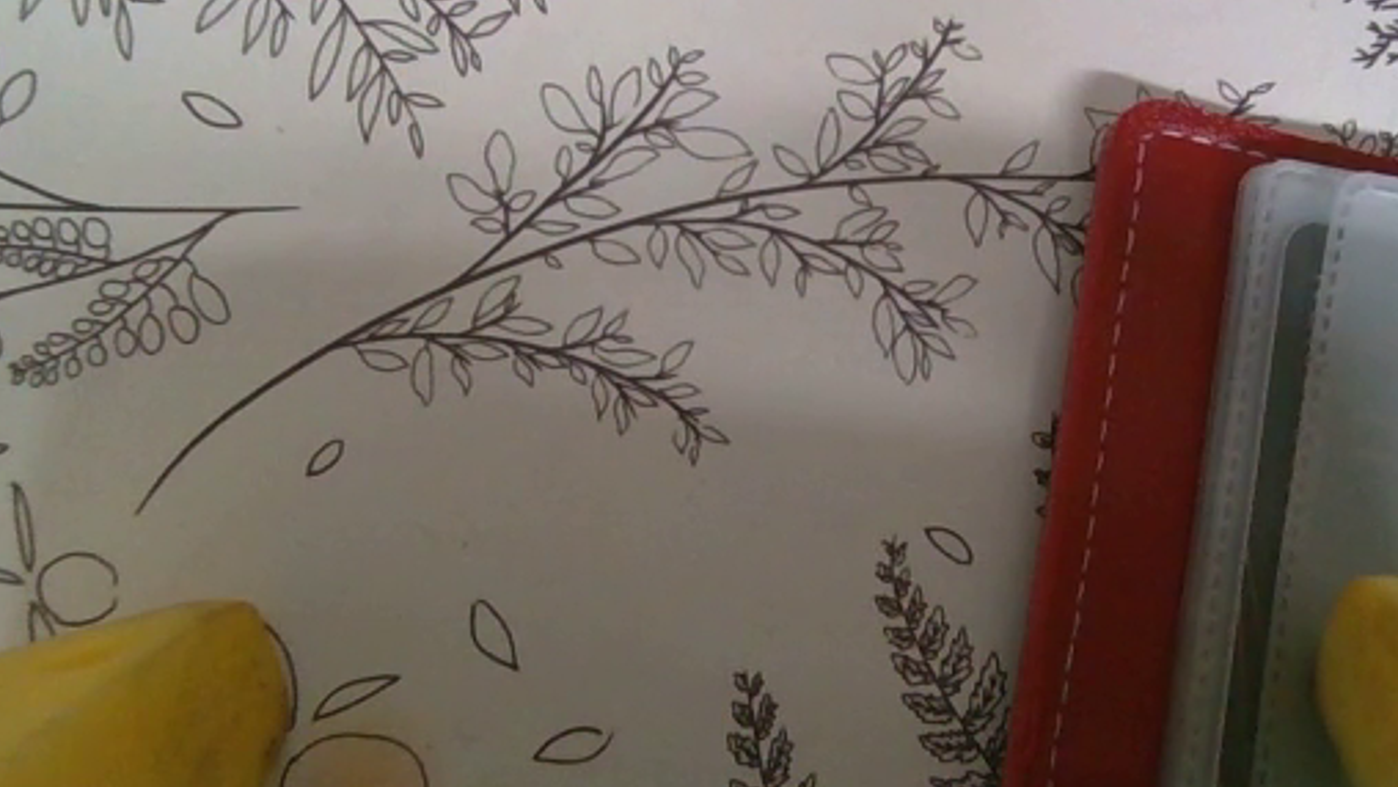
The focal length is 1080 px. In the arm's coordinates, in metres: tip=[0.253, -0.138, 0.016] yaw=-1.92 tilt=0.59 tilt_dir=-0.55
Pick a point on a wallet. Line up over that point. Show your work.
Wallet: at (1355, 367)
Going straight down, the gripper lands at: (786, 624)
Offset right in the image ≈ 0.050 m
Offset up in the image ≈ 0.023 m
Image right, in the arm's axes = (cos(yaw), sin(yaw)) = (cos(-1.92), sin(-1.92)) = (-0.342, -0.940)
Image up, in the arm's axes = (-sin(yaw), cos(yaw)) = (0.940, -0.342)
Move = offset right * image right + offset up * image up = 0.050 * (-0.342, -0.940) + 0.023 * (0.940, -0.342) = (0.005, -0.055) m
Goal = tip + move = (0.253, -0.138) + (0.005, -0.055) = (0.258, -0.193) m
Distance to move = sqrt(0.005^2 + (-0.055)^2) = 0.055 m
Already lined up (within 0.02 m)? 0.055 >= 0.02, so no
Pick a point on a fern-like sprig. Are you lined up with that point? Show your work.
Fern-like sprig: at (959, 697)
Going straight down, the gripper lands at: (786, 624)
Offset right in the image ≈ 0.016 m
Offset up in the image ≈ -0.007 m
Image right, in the arm's axes = (cos(yaw), sin(yaw)) = (cos(-1.92), sin(-1.92)) = (-0.342, -0.940)
Image up, in the arm's axes = (-sin(yaw), cos(yaw)) = (0.940, -0.342)
Move = offset right * image right + offset up * image up = 0.016 * (-0.342, -0.940) + (-0.007) * (0.940, -0.342) = (-0.012, -0.013) m
Goal = tip + move = (0.253, -0.138) + (-0.012, -0.013) = (0.241, -0.151) m
Distance to move = sqrt((-0.012)^2 + (-0.013)^2) = 0.018 m
Lined up (within 0.02 m)? 0.018 < 0.02, so yes
